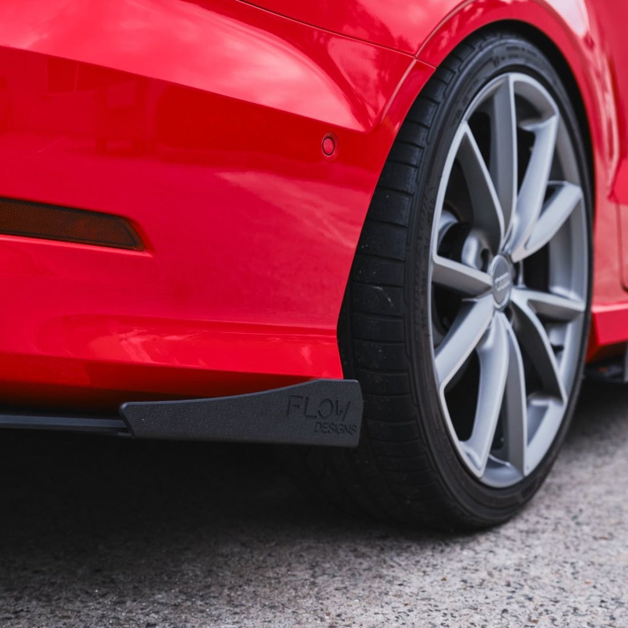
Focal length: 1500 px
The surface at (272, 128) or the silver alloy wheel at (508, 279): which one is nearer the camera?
Looks like the surface at (272, 128).
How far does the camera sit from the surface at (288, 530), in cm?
Close to 195.3 cm.
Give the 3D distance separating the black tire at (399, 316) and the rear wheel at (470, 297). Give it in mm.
About 200 mm apart.
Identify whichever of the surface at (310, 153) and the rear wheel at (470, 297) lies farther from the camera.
Farther: the rear wheel at (470, 297)
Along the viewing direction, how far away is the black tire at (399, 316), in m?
Somewhere near 1.751 m.
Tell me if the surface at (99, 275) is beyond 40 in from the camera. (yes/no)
yes
